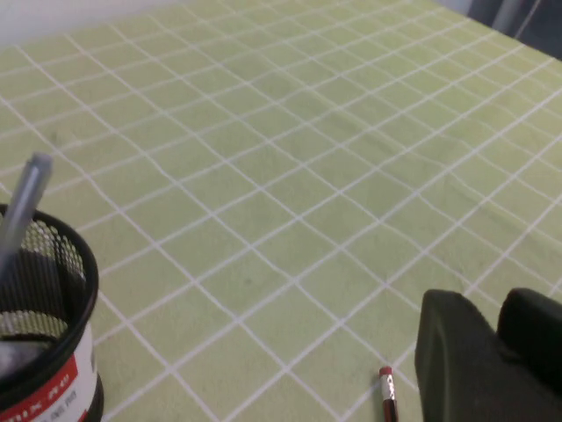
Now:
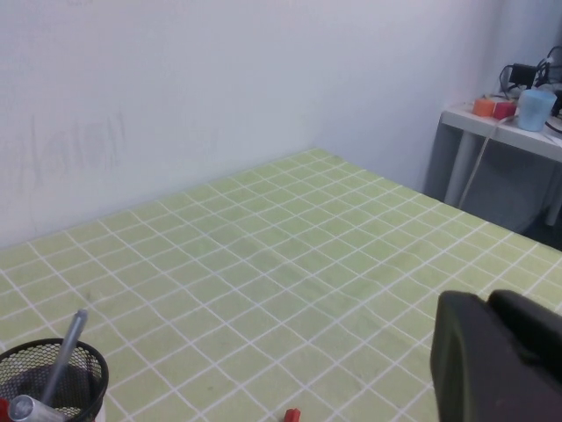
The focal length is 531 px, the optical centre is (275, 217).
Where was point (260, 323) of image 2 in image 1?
[309, 191]
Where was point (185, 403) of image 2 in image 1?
[213, 304]
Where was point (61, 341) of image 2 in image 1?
[7, 208]
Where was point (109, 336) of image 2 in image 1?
[89, 198]
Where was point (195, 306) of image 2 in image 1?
[214, 162]
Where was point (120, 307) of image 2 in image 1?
[104, 157]
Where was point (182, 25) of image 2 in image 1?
out of view
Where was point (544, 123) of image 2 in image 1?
out of view
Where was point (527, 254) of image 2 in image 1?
out of view
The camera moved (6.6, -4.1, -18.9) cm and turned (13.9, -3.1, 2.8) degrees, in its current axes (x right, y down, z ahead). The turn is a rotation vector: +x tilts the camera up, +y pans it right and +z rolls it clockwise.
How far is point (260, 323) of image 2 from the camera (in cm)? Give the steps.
Same point in image 1: (309, 191)
Lens distortion: small
Corrected for the turn = (309, 191) rotated by (-13.9, 3.1, -2.8) degrees = (341, 319)
Parallax in x = 341 - 260 = 81 px
Pixels from centre = 341 - 275 = 66 px
Depth = (focal length · move right - pixels from centre · move ahead) / parallax = (531 · 6.6 - 66 · (-18.9)) / 81 = (3504.6 - (-1247.4)) / 81 = 4752 / 81 = 58.7 cm
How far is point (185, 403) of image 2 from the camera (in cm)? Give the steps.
Same point in image 1: (213, 304)
Lens distortion: small
Corrected for the turn = (213, 304) rotated by (-13.9, 3.1, -2.8) degrees = (247, 446)
Parallax in x = 247 - 185 = 62 px
Pixels from centre = 247 - 275 = -28 px
Depth = (focal length · move right - pixels from centre · move ahead) / parallax = (531 · 6.6 - (-28) · (-18.9)) / 62 = (3504.6 - 529.2) / 62 = 2975.4 / 62 = 48.0 cm
